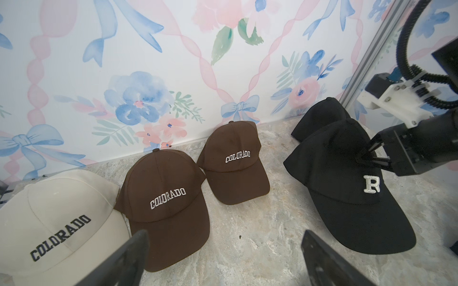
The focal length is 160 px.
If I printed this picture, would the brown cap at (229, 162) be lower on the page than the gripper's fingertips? no
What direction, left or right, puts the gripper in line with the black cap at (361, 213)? right
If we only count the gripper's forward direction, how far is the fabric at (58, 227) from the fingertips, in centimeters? 12 cm
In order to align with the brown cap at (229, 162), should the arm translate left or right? right
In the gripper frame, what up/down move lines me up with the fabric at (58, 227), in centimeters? down by 15 cm
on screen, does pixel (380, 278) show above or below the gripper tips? below
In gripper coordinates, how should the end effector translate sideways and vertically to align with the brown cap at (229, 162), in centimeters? right by 1 cm, down by 14 cm
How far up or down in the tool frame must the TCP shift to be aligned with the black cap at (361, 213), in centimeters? down by 15 cm
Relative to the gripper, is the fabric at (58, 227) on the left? yes
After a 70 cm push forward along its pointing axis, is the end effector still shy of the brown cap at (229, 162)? no
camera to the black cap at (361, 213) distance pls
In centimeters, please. 29 cm
